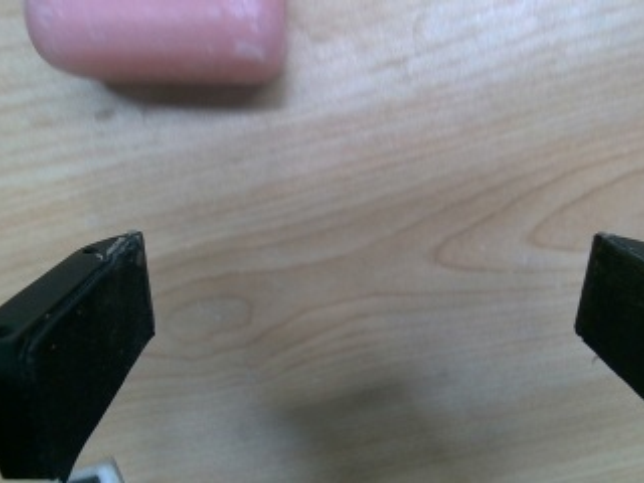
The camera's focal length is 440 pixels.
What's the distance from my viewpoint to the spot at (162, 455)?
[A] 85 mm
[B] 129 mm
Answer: [B]
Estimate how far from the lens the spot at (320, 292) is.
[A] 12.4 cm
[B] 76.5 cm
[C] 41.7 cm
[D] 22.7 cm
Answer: [A]
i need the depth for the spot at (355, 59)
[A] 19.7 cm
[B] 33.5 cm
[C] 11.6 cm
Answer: [C]
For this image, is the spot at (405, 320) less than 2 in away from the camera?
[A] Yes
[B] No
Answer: [B]
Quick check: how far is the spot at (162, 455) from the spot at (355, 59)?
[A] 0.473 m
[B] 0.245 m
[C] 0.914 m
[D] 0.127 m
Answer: [D]
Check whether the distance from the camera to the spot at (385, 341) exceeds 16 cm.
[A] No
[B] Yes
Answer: [A]
